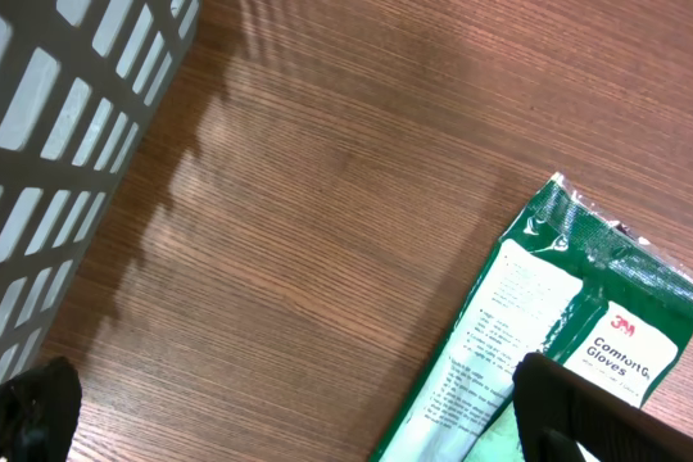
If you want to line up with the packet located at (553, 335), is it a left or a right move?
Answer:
Right
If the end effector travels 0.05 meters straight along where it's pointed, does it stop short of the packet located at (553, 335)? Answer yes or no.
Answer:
Yes
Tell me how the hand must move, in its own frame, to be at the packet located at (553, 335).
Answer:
Right 0.151 meters, then down 0.091 meters, then forward 0.123 meters
